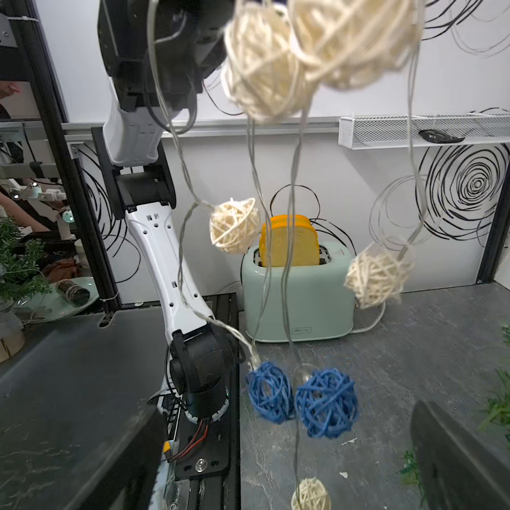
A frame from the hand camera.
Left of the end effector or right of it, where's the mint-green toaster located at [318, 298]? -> Right
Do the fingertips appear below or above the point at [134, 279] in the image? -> Below
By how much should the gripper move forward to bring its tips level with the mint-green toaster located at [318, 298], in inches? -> Around 15.1 in
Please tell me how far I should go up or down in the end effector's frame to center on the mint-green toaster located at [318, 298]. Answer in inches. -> Down 8.7 in
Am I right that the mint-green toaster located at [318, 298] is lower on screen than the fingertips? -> No
